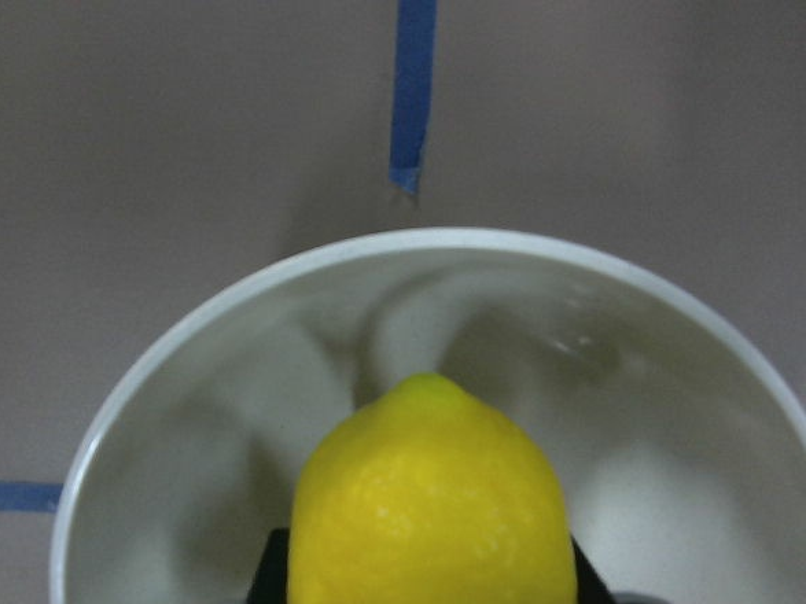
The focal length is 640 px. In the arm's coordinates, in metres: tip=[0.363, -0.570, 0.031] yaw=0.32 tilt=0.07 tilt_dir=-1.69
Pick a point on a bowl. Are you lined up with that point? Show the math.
Bowl: at (670, 431)
Going straight down, the gripper lands at: (412, 503)
Offset right in the image: about 0.076 m
Offset up in the image: about 0.022 m
Image right, in the arm's axes = (cos(yaw), sin(yaw)) = (cos(0.32), sin(0.32)) = (0.949, 0.315)
Image up, in the arm's axes = (-sin(yaw), cos(yaw)) = (-0.315, 0.949)
Move = offset right * image right + offset up * image up = 0.076 * (0.949, 0.315) + 0.022 * (-0.315, 0.949) = (0.065, 0.045) m
New position = tip + move = (0.363, -0.570) + (0.065, 0.045) = (0.428, -0.525) m
Length of the move = sqrt(0.065^2 + 0.045^2) = 0.079 m
Lined up (within 0.02 m)? 0.079 >= 0.02, so no
